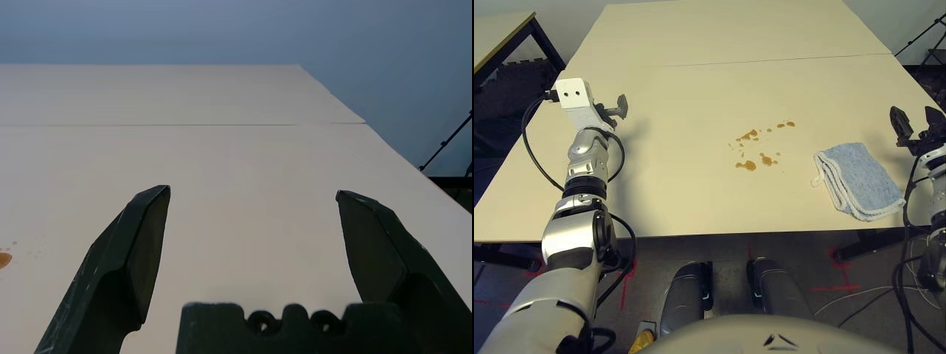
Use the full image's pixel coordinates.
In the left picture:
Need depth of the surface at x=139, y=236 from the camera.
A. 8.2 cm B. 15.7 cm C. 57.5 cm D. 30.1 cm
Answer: A
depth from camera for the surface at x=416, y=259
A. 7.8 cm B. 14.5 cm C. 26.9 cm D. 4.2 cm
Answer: A
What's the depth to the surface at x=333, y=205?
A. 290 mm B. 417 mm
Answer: A
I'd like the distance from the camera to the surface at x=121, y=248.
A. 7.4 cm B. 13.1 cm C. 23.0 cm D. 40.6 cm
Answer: A
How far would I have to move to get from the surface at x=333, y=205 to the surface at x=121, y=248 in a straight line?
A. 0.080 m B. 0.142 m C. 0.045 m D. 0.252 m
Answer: D
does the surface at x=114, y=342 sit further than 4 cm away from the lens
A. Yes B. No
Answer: A
